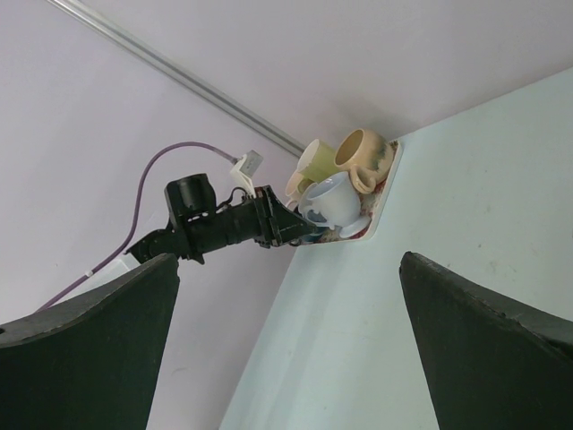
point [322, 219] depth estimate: 73 cm
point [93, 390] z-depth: 9 cm
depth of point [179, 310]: 88 cm
